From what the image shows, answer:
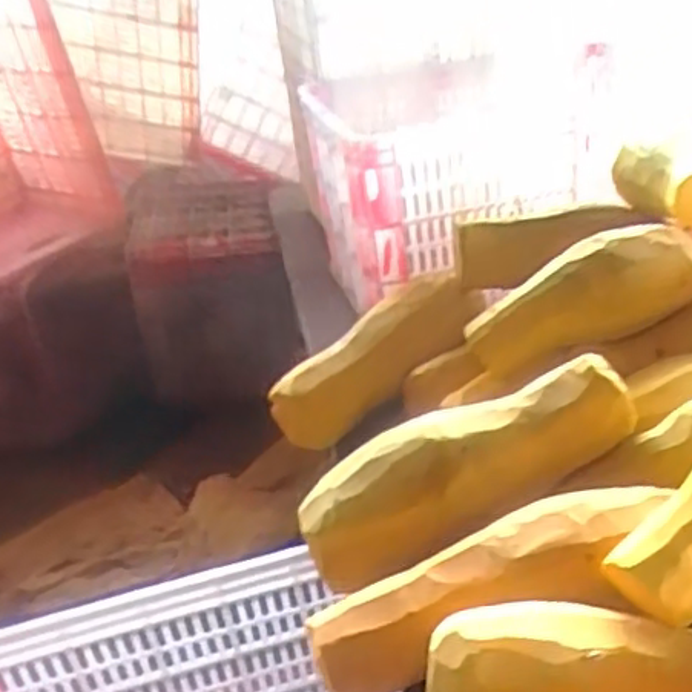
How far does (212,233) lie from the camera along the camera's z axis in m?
1.86

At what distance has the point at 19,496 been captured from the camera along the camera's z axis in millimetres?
1817

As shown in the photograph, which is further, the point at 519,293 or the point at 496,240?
the point at 496,240

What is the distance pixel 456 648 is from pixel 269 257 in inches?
46.88

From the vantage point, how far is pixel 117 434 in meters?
1.84

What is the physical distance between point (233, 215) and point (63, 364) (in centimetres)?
45.4

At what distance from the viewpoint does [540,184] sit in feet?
3.77

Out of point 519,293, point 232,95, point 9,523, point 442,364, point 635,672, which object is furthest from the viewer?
point 232,95

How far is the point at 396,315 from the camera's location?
108.5cm

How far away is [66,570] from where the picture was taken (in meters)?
1.50

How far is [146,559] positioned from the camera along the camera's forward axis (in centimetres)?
146.2

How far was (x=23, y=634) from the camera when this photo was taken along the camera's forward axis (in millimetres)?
939

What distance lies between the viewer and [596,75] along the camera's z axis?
127.0cm

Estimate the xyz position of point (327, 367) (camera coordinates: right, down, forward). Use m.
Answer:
(-0.019, 0.027, 1.033)

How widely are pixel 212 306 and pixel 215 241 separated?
0.407ft

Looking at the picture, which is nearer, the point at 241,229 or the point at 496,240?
the point at 496,240

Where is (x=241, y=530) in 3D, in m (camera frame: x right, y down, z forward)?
(-0.173, 0.311, 1.491)

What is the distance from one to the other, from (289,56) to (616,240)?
0.89 m

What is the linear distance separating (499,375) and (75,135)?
1.31m

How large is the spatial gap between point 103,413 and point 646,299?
1.21m

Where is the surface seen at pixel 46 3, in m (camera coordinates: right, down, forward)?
(-0.555, -0.636, 1.881)

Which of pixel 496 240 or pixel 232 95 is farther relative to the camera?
pixel 232 95

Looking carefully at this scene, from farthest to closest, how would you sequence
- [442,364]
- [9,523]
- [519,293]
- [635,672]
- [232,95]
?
[232,95], [9,523], [442,364], [519,293], [635,672]
